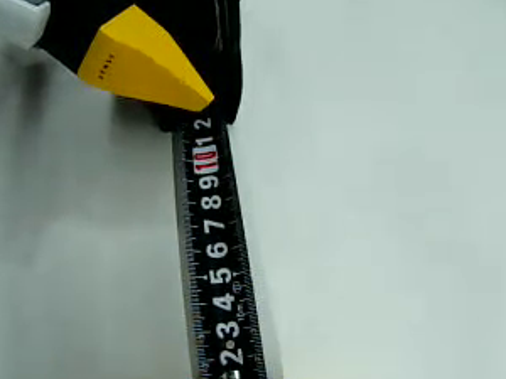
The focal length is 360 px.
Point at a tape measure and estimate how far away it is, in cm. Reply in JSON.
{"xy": [220, 293], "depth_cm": 11.8}
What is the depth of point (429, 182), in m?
0.152
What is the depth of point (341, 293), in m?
0.136
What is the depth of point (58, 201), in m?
0.155
